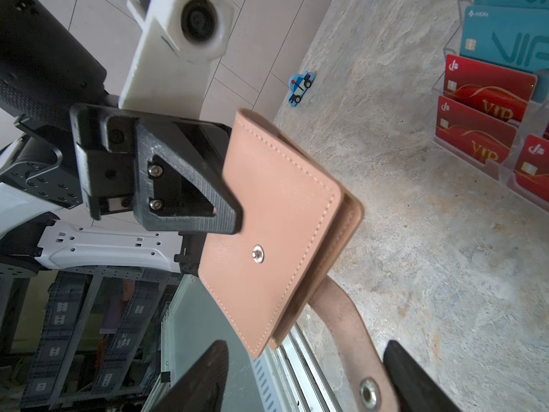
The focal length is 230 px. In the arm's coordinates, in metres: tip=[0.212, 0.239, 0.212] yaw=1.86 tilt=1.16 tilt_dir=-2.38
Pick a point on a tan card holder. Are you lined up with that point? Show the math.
Tan card holder: at (263, 271)
Spot straight below the gripper: (452, 352)
Offset right in the picture ≈ -0.018 m
Offset up in the picture ≈ 0.035 m
Picture right, in the arm's axes = (cos(yaw), sin(yaw)) = (cos(1.86), sin(1.86)) = (-0.285, 0.958)
Picture up, in the arm's axes = (-sin(yaw), cos(yaw)) = (-0.958, -0.285)
Move = offset right × picture right + offset up × picture up = -0.018 × (-0.285, 0.958) + 0.035 × (-0.958, -0.285) = (-0.028, -0.027) m
Goal = tip + move = (0.212, 0.239) + (-0.028, -0.027) = (0.184, 0.212) m
Distance to move = √((-0.028)² + (-0.027)²) = 0.039 m
Lined up (within 0.02 m)? 0.039 ≥ 0.02, so no
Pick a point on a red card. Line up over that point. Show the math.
Red card: at (491, 88)
Spot straight below the gripper: (452, 352)
Offset right in the picture ≈ 0.104 m
Offset up in the picture ≈ 0.190 m
Picture right, in the arm's axes = (cos(yaw), sin(yaw)) = (cos(1.86), sin(1.86)) = (-0.285, 0.958)
Picture up, in the arm's axes = (-sin(yaw), cos(yaw)) = (-0.958, -0.285)
Move = offset right × picture right + offset up × picture up = 0.104 × (-0.285, 0.958) + 0.190 × (-0.958, -0.285) = (-0.212, 0.045) m
Goal = tip + move = (0.212, 0.239) + (-0.212, 0.045) = (0.000, 0.284) m
Distance to move = √((-0.212)² + 0.045²) = 0.217 m
Already lined up (within 0.02 m)? 0.217 ≥ 0.02, so no
